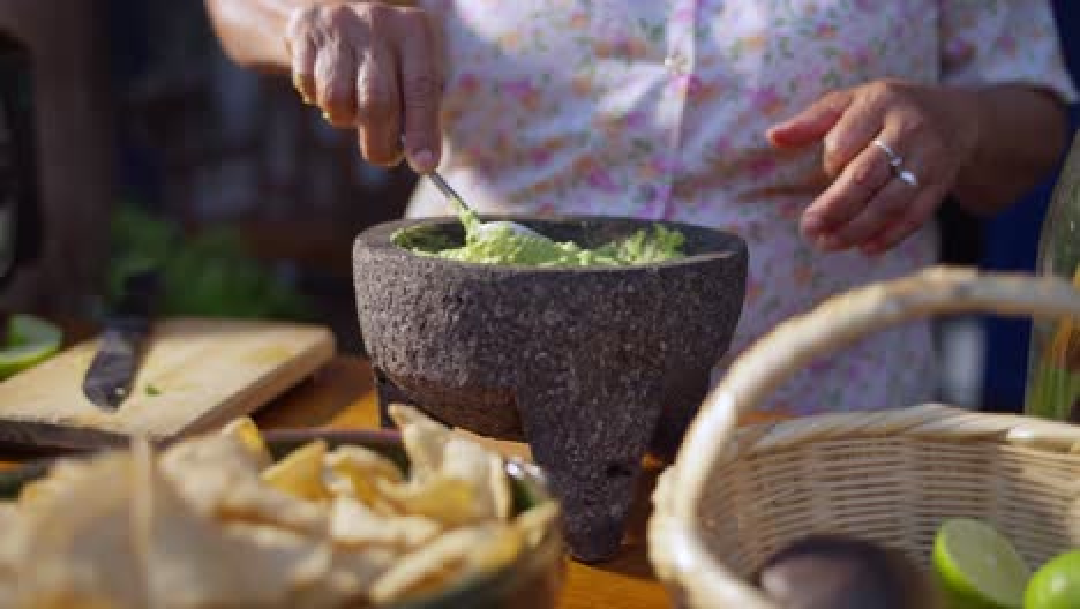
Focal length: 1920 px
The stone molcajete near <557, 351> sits 988 millimetres from the camera.
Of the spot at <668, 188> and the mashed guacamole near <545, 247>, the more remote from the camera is the spot at <668, 188>.
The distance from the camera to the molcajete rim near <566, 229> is 1173 millimetres.
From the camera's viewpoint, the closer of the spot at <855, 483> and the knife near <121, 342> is the spot at <855, 483>.
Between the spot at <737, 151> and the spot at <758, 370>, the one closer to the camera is the spot at <758, 370>.
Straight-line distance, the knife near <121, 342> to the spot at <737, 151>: 457 millimetres.
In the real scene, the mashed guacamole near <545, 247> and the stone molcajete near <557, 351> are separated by 98 millimetres, point to point.
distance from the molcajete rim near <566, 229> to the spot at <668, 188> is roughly 243 millimetres
